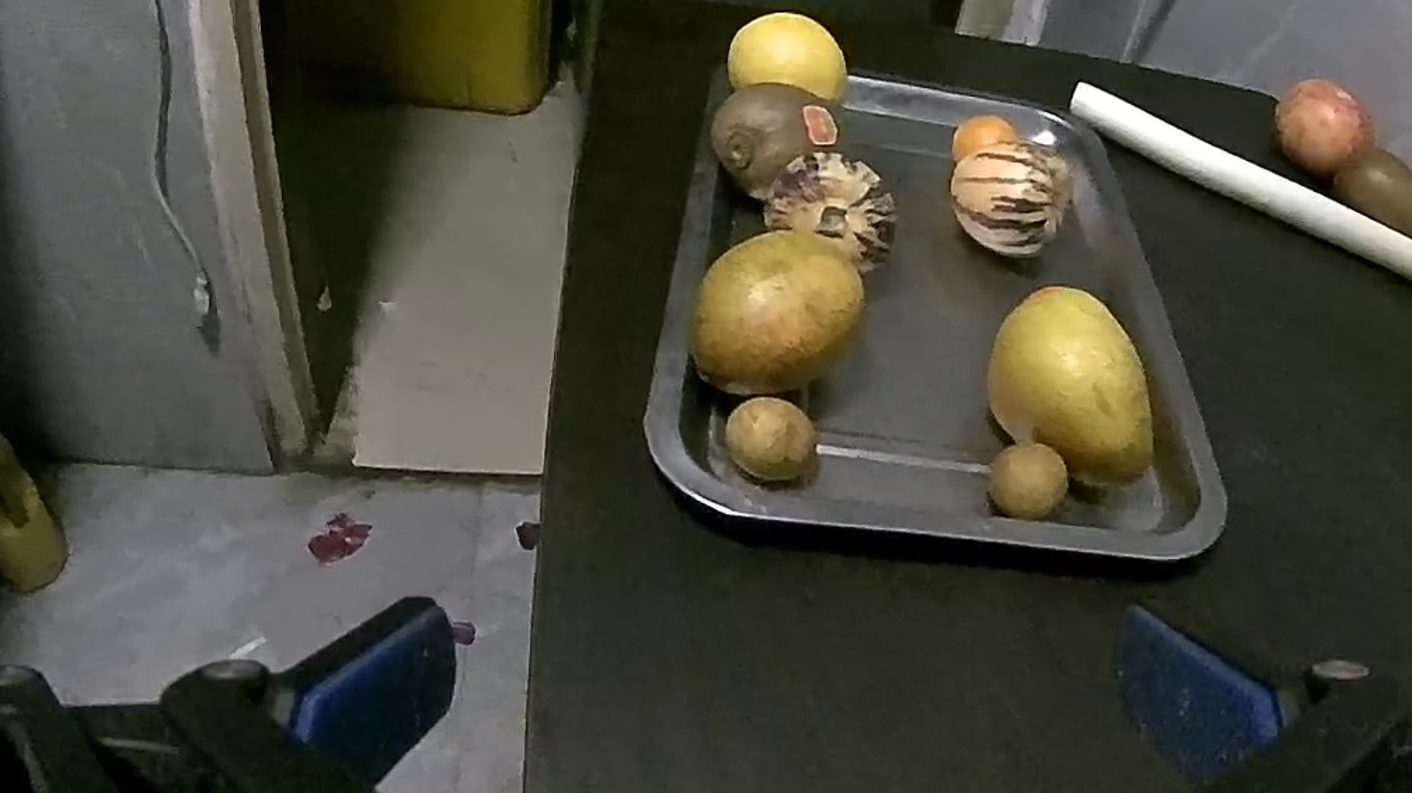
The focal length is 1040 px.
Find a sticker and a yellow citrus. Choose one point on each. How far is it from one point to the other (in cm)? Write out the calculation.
Sticker: pixel (820, 123), depth ≈ 43.8 cm
Yellow citrus: pixel (787, 55), depth ≈ 47.8 cm
Difference across the image ≈ 4.5 cm
Depth difference = 47.8 - 43.8 = 4.0 cm
Total distance = √(difference across the image² + depth difference²) = √(4.5² + 4.0²) = 6.0 cm
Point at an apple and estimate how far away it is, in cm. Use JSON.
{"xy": [1324, 122], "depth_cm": 56.5}
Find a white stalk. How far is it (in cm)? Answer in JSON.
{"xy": [1254, 199], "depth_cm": 53.3}
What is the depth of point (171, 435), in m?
1.139
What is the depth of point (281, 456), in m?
1.196
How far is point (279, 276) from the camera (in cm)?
104.4
